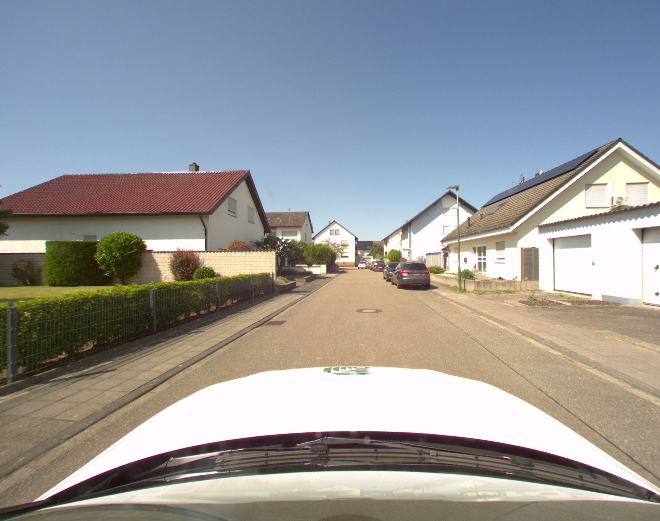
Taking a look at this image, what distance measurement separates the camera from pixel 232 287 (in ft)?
32.4

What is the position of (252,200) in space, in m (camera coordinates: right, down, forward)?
(-6.46, -5.02, 24.16)

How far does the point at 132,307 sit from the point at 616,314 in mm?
11241

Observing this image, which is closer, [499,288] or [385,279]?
[499,288]

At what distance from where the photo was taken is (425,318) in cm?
737

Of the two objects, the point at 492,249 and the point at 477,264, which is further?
the point at 477,264

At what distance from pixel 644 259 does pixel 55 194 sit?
30.6 meters

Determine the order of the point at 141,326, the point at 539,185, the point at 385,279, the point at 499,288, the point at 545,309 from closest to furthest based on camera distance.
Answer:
the point at 141,326 < the point at 545,309 < the point at 499,288 < the point at 539,185 < the point at 385,279

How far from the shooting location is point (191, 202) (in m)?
17.2

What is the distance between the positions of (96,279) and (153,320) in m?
10.5

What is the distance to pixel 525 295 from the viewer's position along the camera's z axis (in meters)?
10.9

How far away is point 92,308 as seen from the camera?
4.98 metres

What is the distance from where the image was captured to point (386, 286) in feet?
55.3

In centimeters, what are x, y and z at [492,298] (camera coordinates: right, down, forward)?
(627, 145, 1060)

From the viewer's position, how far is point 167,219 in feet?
56.7

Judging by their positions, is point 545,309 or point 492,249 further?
point 492,249

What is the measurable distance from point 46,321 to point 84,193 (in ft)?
67.7

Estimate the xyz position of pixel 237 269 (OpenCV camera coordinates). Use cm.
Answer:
(-437, 43, 1369)

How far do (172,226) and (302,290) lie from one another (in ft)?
29.4

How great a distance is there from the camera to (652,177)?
46.3 ft

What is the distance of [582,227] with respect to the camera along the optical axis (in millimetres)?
9851

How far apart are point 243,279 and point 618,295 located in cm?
1250

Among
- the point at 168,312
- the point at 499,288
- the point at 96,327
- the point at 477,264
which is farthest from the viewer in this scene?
the point at 477,264
